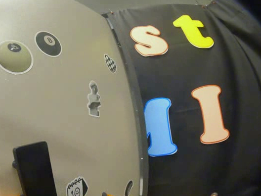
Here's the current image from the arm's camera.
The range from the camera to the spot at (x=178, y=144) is 30.7 inches.
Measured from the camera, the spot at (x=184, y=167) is 29.4 inches away.
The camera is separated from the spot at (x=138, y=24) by 37.1 inches.
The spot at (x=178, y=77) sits 33.4 inches from the camera.
